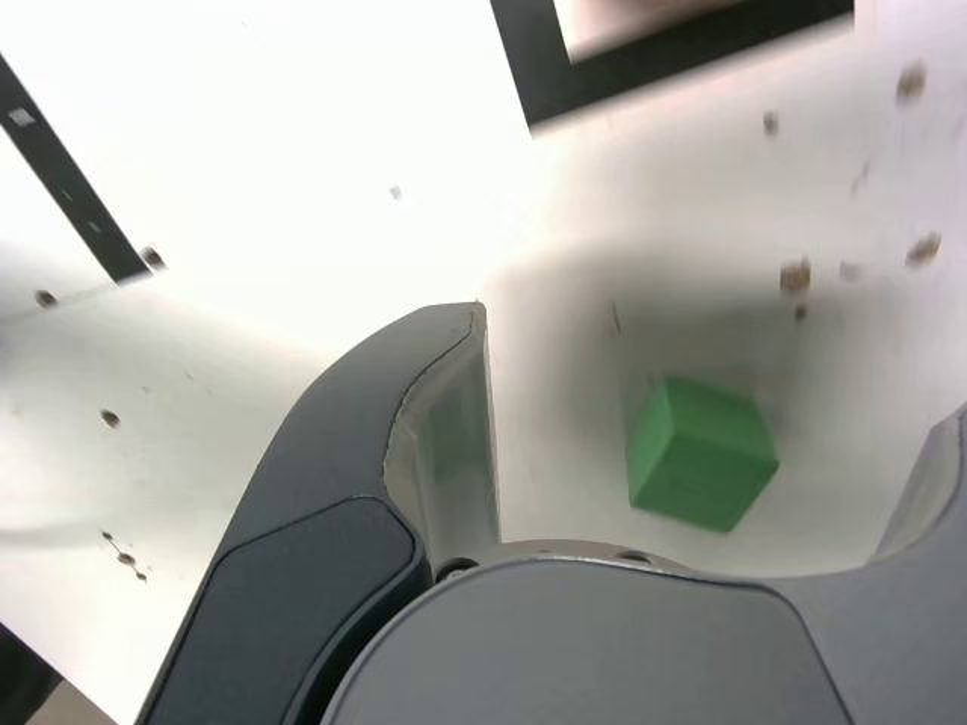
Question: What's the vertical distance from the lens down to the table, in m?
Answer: roughly 0.207 m

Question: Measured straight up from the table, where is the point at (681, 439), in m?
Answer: roughly 0.037 m

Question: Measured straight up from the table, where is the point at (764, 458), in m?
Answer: roughly 0.036 m

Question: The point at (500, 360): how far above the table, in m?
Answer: roughly 0.000 m

